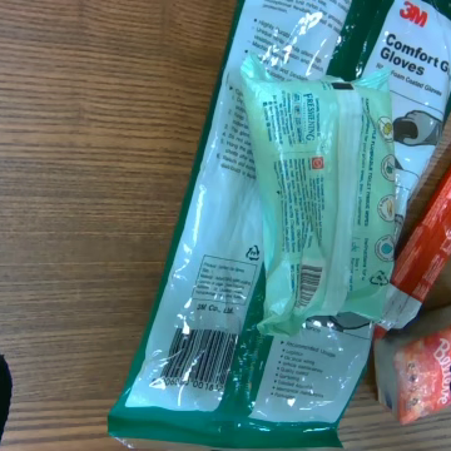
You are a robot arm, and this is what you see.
**Quick one: fingertip distance to the pale green wipes packet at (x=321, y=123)?**
approximately 5 inches

